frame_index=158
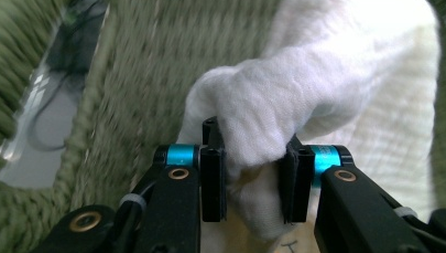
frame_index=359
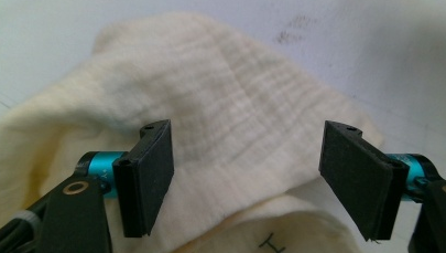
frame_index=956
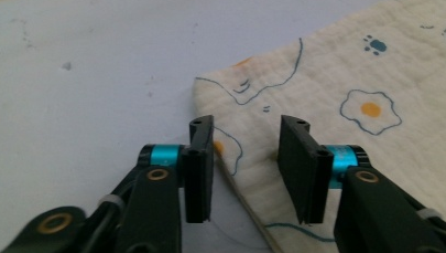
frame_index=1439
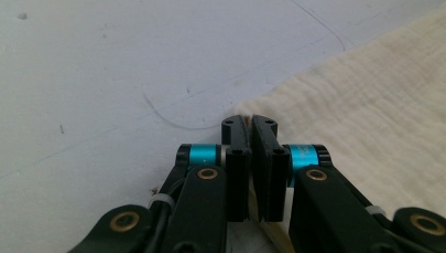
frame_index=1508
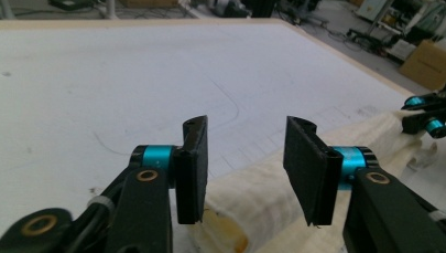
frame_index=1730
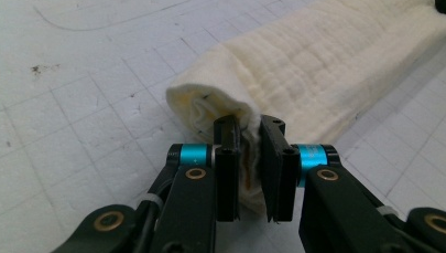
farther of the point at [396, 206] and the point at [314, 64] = point at [314, 64]
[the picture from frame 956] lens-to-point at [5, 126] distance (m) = 0.126
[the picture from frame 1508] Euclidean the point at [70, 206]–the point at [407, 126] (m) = 0.315
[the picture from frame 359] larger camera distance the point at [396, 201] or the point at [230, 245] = point at [230, 245]
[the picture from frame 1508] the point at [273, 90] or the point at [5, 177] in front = point at [5, 177]
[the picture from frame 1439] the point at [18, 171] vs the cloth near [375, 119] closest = point at [18, 171]
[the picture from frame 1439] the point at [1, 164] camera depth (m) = 0.106
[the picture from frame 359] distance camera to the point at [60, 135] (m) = 0.114
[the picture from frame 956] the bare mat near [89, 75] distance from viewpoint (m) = 0.142
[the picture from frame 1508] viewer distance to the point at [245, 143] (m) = 0.230
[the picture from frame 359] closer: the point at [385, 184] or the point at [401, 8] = point at [385, 184]
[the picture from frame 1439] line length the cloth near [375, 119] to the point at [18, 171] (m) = 0.185
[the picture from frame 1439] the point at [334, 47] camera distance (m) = 0.173
